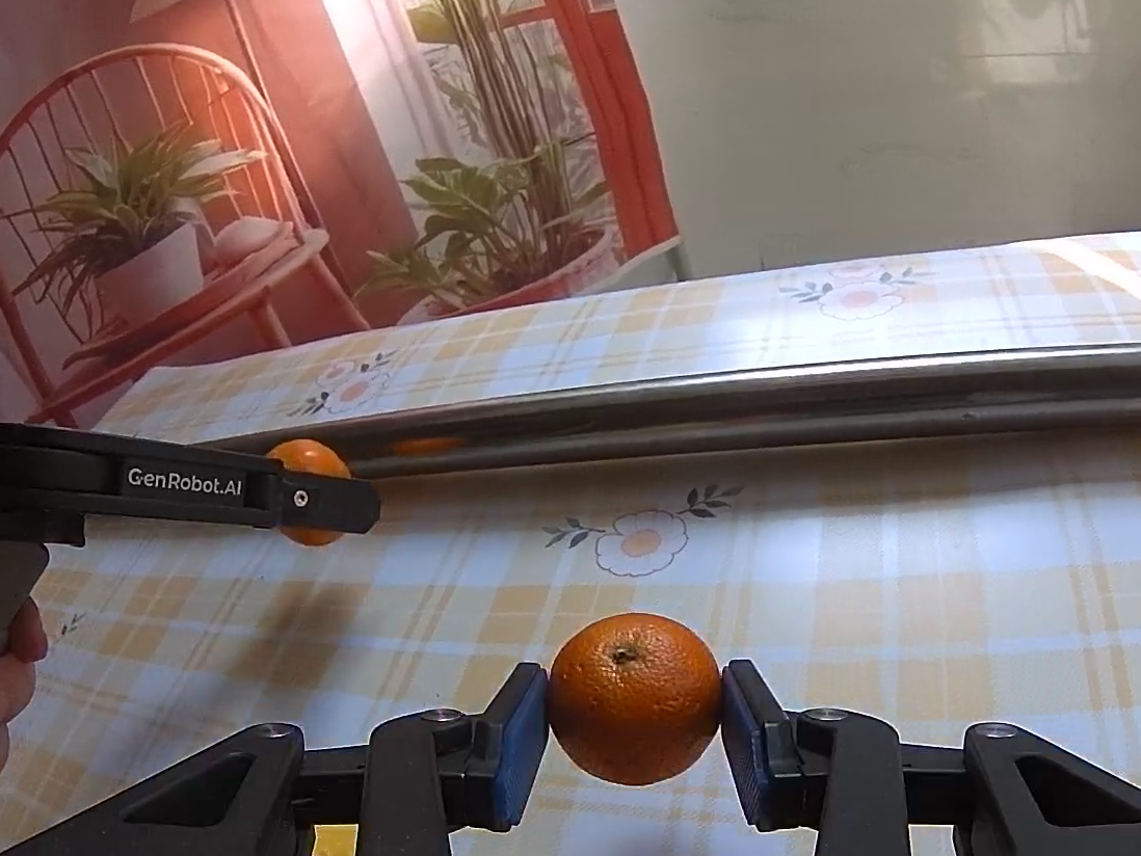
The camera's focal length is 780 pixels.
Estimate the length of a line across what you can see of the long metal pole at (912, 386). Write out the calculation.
Real size ~ 2.7 cm
Edges: (911, 356), (916, 437)
Size in the image = sqrt((916 - 911)**2 + (437 - 356)**2) = 81 px
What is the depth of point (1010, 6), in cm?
95.6
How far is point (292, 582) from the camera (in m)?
0.296
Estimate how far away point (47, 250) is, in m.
0.691
